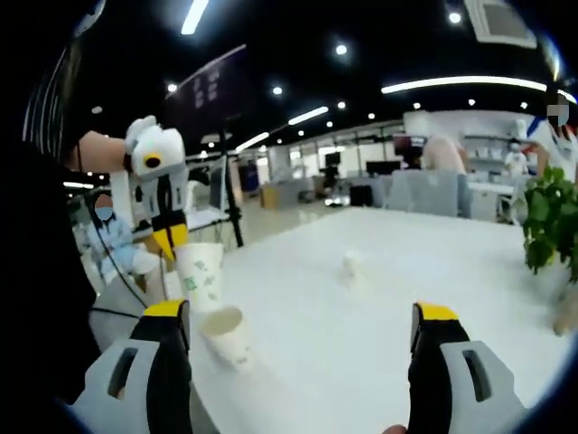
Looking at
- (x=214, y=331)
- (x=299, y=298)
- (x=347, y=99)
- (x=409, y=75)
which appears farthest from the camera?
(x=347, y=99)

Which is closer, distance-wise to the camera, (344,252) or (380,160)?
(344,252)

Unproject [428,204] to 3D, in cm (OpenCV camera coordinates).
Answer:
(74.6, -8.9, 92.7)

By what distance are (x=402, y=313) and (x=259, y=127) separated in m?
5.480

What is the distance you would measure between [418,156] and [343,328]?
3105 millimetres

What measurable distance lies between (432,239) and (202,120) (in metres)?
1.054

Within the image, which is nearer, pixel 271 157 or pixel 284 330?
pixel 284 330

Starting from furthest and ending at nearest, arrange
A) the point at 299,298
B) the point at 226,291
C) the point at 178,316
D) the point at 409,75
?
the point at 409,75 > the point at 226,291 > the point at 299,298 > the point at 178,316

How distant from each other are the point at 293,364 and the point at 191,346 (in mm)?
206

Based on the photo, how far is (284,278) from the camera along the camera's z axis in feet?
1.703

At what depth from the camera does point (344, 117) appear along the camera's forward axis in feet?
16.115

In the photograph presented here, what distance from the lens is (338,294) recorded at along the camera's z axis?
16.53 inches

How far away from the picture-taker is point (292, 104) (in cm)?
387.2

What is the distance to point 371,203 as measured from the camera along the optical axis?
14.016 ft

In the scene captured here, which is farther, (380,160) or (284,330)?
(380,160)

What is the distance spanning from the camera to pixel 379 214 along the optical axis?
106.0cm

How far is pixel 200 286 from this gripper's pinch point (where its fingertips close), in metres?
0.145

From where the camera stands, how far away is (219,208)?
77.6 centimetres

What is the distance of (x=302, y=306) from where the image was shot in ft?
1.289

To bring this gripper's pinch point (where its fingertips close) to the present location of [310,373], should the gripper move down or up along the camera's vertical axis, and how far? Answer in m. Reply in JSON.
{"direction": "down", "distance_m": 0.176}

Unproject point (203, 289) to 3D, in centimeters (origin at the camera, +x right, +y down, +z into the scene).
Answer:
(-11.3, 8.2, 19.7)

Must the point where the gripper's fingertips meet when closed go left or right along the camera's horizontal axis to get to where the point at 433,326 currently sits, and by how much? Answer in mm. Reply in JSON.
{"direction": "right", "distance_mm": 54}

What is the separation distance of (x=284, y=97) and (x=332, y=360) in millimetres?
4331

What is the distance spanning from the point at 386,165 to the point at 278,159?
2.970 metres

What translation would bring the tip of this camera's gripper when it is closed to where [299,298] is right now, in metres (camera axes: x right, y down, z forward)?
(-0.011, 0.128, 0.296)

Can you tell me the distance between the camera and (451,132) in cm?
315.9

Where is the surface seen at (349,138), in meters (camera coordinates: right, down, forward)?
(1.436, -2.346, 5.058)
